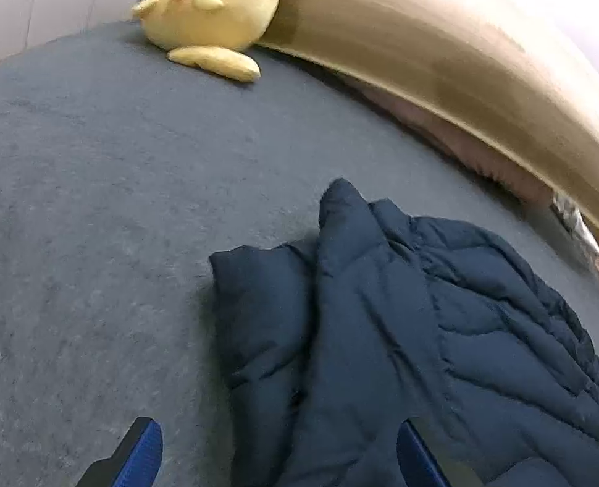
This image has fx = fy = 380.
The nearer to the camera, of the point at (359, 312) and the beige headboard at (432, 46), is the point at (359, 312).
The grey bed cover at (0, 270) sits 16.9 centimeters from the camera.
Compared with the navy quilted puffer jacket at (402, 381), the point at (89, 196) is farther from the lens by 8.0 centimeters.
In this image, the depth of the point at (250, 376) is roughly 14.8 centimeters.
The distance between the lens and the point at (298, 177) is 37.3 centimeters.
